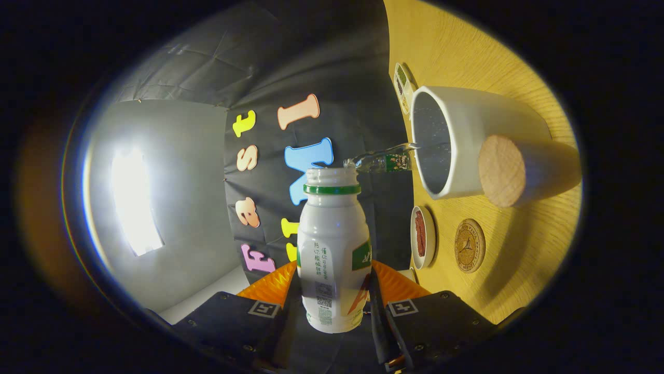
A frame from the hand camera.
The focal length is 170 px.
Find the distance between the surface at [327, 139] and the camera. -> 33.0 inches, roughly.
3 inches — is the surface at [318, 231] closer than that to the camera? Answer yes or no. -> No
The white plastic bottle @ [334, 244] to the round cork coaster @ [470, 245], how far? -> Close to 8.0 inches.
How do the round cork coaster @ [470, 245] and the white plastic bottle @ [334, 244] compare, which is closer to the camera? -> Looks like the white plastic bottle.
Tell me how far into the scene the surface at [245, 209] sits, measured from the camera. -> The surface at [245, 209] sits about 42.1 inches away.
